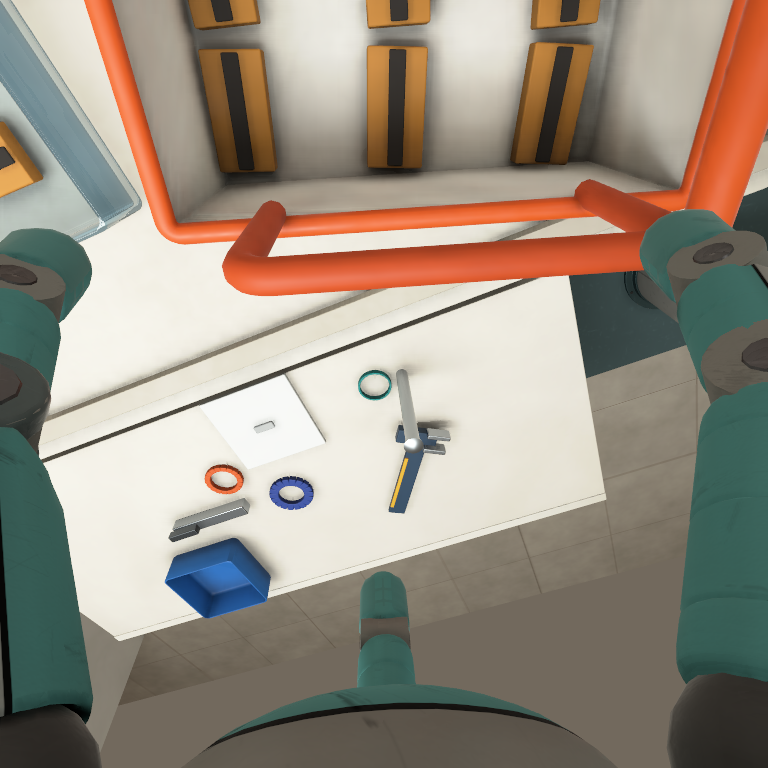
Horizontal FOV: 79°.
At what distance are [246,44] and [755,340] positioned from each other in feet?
1.613

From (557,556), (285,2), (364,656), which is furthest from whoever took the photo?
(557,556)

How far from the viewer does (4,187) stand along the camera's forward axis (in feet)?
1.503

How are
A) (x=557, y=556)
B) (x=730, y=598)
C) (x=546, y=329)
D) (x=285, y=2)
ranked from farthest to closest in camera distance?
(x=557, y=556), (x=546, y=329), (x=285, y=2), (x=730, y=598)

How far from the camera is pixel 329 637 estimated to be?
232.2 cm

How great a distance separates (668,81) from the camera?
358 millimetres

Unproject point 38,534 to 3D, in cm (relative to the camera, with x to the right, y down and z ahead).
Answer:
(-5.0, 2.2, 6.7)

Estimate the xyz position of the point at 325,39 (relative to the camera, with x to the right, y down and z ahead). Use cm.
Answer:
(-5.4, -31.5, 42.3)

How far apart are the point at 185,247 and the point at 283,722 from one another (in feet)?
1.868

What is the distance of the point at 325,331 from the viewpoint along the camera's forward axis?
573 millimetres

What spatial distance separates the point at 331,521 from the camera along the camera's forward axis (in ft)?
2.594

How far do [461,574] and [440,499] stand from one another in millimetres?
1501

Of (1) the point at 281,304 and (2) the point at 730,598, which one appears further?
(1) the point at 281,304

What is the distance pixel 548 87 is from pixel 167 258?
0.437 metres

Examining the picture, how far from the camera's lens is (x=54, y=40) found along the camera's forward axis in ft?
1.373

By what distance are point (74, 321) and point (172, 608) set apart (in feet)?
2.020

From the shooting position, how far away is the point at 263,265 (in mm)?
223

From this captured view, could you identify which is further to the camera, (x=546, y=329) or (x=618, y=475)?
(x=618, y=475)

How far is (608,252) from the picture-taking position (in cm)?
22.5

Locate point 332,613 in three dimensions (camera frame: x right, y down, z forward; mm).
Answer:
(-246, 1097, 2207)

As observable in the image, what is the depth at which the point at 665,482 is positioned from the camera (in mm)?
1836

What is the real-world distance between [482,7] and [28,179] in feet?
1.516

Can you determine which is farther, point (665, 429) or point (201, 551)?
point (665, 429)
